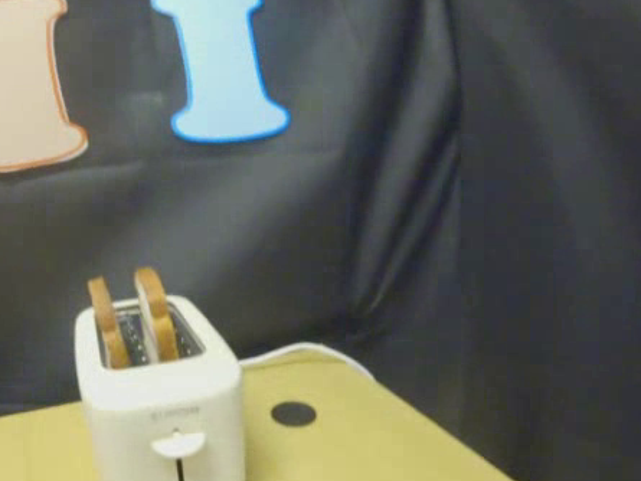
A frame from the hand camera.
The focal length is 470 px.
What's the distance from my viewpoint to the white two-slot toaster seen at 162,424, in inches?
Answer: 11.0
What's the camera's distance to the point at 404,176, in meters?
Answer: 0.776
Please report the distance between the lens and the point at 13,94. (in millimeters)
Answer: 516
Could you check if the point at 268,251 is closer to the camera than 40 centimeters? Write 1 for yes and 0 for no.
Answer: 0
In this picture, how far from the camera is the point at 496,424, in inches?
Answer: 31.9
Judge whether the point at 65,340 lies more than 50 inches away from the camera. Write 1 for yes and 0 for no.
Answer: 0
